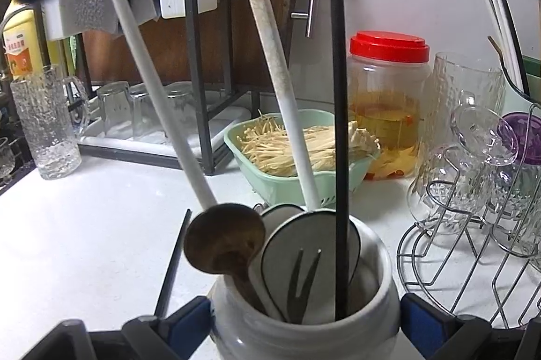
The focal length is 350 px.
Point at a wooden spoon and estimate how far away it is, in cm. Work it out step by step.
Pixel: (224, 239)
Endpoints: (185, 256), (254, 257)
Apparent size = sqrt((254 - 185)^2 + (257 - 256)^2) = 69 px
Physical size: about 2.2 cm
Depth = focal length * physical size / apparent size = 350 * 2.2 / 69 = 11.2 cm
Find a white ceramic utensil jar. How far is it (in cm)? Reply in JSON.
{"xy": [306, 340], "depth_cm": 10.1}
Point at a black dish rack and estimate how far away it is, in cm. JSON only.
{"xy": [197, 69], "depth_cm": 33.1}
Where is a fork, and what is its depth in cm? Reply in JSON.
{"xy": [297, 306], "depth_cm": 12.3}
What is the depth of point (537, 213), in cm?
24.7
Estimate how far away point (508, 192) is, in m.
0.250
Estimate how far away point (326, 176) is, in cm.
30.6
